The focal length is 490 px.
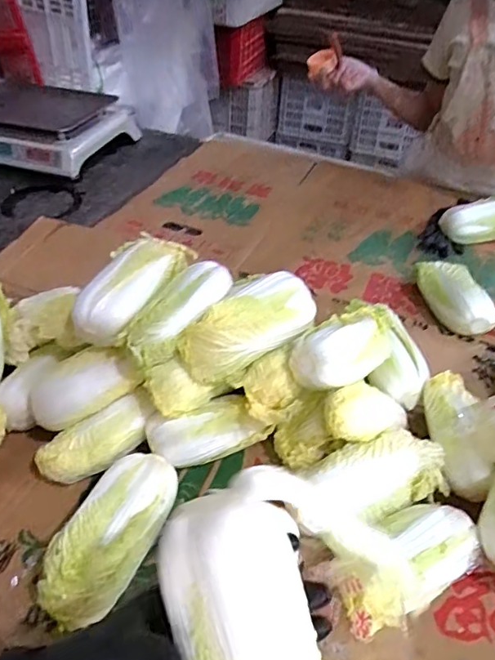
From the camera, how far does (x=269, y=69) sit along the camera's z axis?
7.014ft

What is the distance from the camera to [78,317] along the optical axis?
0.50m

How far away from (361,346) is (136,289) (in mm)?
246

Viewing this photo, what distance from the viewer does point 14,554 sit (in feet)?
1.57

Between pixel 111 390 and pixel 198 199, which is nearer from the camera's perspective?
pixel 111 390

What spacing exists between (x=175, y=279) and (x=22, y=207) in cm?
60.7

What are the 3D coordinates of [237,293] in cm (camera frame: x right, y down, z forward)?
(-1.1, -3.9, 52.1)

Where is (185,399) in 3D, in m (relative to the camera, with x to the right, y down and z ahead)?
(-0.065, 0.073, 0.520)

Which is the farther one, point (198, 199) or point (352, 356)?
point (198, 199)

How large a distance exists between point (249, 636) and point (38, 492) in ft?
1.28

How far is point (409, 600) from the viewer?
42.8cm

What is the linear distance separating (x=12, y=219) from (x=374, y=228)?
27.51 inches

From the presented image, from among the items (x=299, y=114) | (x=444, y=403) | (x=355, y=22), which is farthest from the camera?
(x=299, y=114)

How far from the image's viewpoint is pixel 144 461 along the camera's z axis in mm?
494

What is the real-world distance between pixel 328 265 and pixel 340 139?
5.981ft

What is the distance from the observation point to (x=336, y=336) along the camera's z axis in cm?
50.3

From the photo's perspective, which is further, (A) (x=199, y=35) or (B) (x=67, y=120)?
(A) (x=199, y=35)

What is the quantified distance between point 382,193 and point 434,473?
0.70 meters

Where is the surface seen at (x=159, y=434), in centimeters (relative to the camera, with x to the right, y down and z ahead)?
(-9.3, 11.1, 52.1)

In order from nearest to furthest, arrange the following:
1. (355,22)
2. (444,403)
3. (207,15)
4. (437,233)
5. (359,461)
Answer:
1. (359,461)
2. (444,403)
3. (437,233)
4. (207,15)
5. (355,22)

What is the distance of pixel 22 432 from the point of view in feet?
1.89

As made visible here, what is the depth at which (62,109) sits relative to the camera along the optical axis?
1.02 meters

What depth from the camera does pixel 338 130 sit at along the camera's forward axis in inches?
94.48
